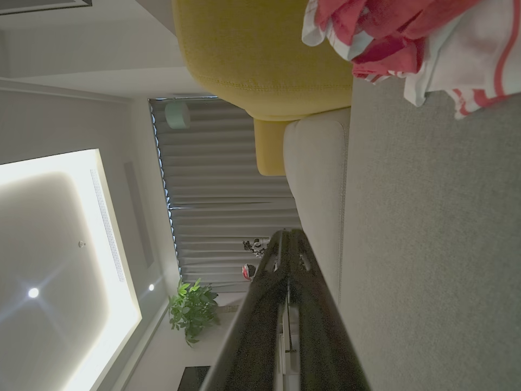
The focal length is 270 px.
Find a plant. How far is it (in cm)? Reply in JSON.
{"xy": [192, 304], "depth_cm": 354.2}
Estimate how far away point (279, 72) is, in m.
0.486
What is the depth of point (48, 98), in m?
2.206
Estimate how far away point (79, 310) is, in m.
2.484
